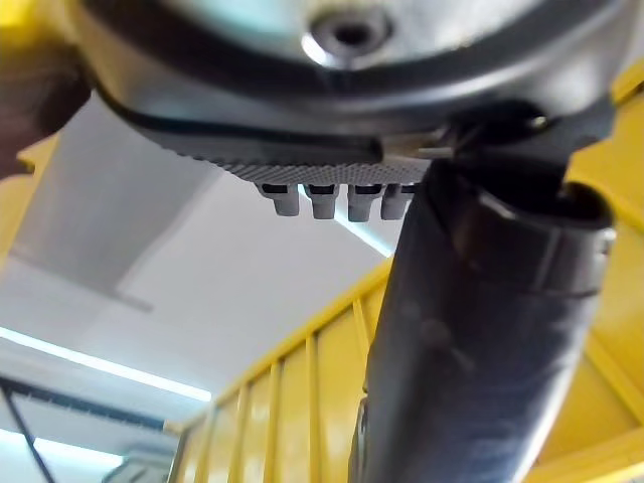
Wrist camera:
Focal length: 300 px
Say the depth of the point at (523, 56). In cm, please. 3.9 cm
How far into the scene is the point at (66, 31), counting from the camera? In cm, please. 6.4 cm
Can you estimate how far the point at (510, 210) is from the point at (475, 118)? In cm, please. 1.6 cm
